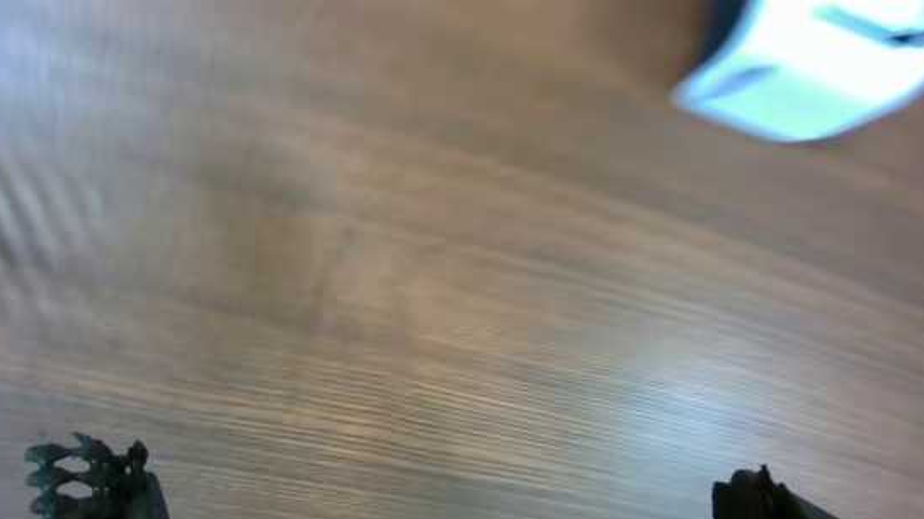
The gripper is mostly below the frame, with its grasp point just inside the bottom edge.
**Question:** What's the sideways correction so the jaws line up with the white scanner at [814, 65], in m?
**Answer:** 0.159 metres right

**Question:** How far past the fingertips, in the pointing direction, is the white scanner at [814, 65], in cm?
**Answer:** ~18.7 centimetres

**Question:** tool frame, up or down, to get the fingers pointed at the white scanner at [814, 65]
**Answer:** up

